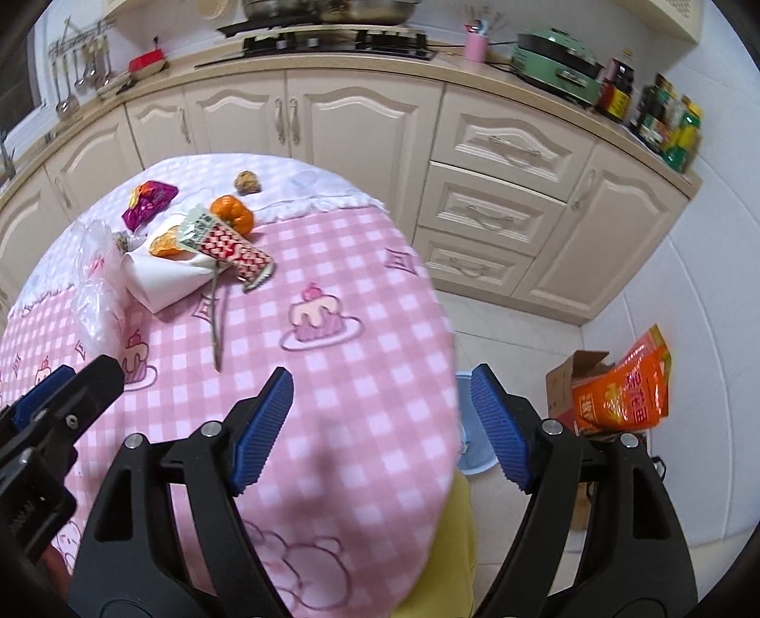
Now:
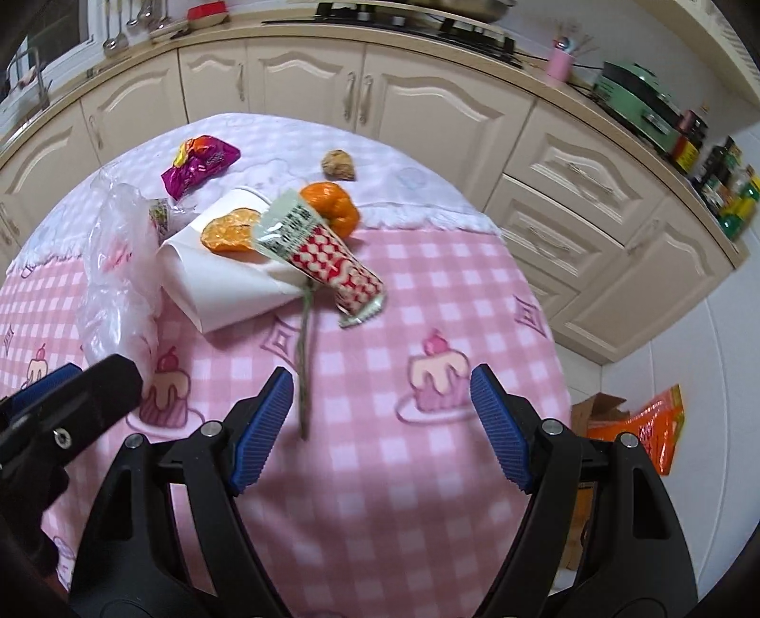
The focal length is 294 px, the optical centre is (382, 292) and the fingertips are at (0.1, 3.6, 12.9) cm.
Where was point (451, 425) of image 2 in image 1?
[324, 349]
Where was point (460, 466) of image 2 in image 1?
[333, 381]
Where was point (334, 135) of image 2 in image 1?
[248, 160]
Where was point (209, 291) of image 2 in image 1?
[153, 279]
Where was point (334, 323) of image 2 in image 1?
[239, 291]
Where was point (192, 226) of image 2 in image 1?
[143, 245]
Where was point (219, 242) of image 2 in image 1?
[159, 249]
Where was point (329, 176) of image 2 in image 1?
[240, 192]
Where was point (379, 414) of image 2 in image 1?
[268, 346]
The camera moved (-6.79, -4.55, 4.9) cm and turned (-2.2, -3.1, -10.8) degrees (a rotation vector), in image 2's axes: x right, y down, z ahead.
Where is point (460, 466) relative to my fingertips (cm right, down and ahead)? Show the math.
Same point in image 1: (333, 381)
Lens distortion: too large to triangulate
Depth by eye ~ 12.5 cm
Right of the camera ~ 3.9 cm
Down from the camera ~ 8.7 cm
Offset = (right, down, depth) - fingertips = (3.9, 8.7, 12.5) - (0.1, 3.6, 12.9) = (3.8, 5.1, -0.4) cm
Between the fingers? no
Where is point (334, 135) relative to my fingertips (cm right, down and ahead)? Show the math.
Same point in image 1: (248, 160)
Lens distortion: too large to triangulate
Depth by eye ~ 27.5 cm
Right of the camera ~ -5.1 cm
Down from the camera ~ -16.5 cm
Offset = (right, down, depth) - fingertips = (-5.1, -16.5, 27.5) - (0.1, 3.6, 12.9) = (-5.2, -20.1, 14.6) cm
Between the fingers? no
